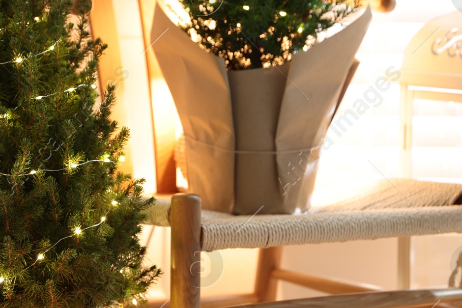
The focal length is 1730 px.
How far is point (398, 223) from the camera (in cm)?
201.0
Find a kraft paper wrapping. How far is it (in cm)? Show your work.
Position in the image: (256, 117)
Edges: (185, 147), (366, 32)
Apparent size = √((366 − 185)² + (147 − 32)²) = 214 px
Actual size ≈ 25.2 cm
Depth = focal length × actual size / apparent size = 1730 × 25.2 / 214 = 203.7 cm
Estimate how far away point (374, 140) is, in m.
2.480
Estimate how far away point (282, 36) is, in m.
2.050
